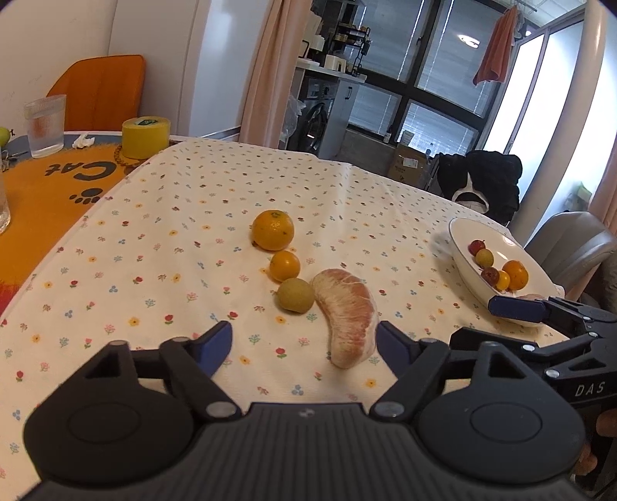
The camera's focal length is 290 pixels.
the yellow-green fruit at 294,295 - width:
1.1in.
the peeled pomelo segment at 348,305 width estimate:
1.5in.
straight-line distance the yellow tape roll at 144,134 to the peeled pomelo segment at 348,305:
14.6in.
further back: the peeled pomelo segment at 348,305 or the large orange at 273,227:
The large orange.
